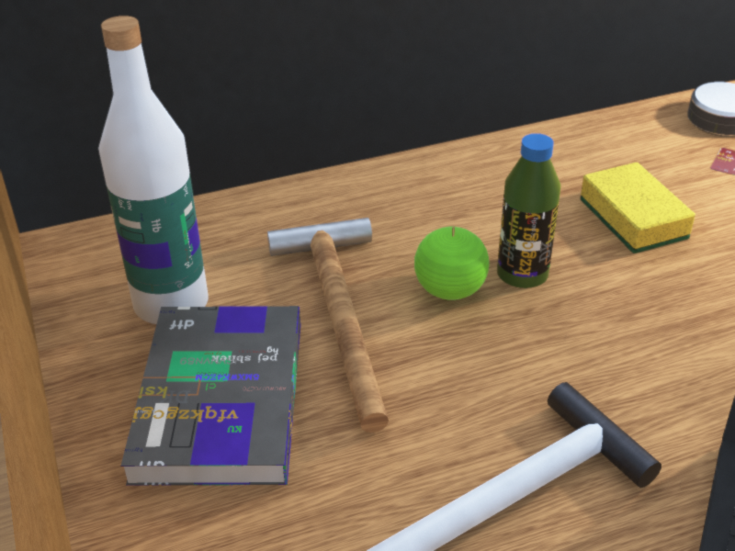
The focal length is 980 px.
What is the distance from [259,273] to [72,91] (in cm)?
38.7

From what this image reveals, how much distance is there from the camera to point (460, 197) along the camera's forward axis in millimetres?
1132

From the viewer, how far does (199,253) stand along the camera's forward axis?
3.134 feet

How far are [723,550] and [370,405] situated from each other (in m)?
0.303

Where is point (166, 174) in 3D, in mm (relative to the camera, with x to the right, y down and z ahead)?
(-178, -90, 866)

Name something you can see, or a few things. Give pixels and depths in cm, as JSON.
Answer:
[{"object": "bottle", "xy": [149, 184], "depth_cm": 86.4}]

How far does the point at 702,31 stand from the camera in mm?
1523

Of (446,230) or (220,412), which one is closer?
(220,412)

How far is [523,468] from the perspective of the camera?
2.598 feet

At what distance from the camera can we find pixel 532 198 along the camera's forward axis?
0.935 metres

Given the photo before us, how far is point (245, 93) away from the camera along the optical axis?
1303mm

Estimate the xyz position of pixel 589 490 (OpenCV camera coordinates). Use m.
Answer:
(0.183, 0.177, 0.806)

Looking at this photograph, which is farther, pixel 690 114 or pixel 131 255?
pixel 690 114

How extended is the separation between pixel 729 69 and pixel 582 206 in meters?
0.641

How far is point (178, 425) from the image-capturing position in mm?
832

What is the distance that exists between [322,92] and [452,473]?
2.238ft

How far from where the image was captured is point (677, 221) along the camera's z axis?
104.0 centimetres

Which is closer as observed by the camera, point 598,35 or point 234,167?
point 234,167
